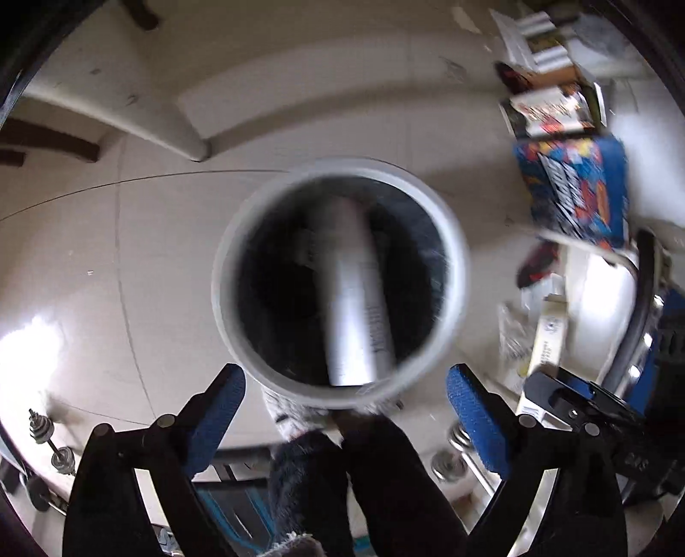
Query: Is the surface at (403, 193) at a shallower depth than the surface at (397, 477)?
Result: yes
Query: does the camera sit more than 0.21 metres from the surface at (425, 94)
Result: yes
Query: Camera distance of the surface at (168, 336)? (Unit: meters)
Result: 0.451
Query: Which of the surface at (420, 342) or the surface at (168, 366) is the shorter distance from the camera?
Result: surface at (420, 342)
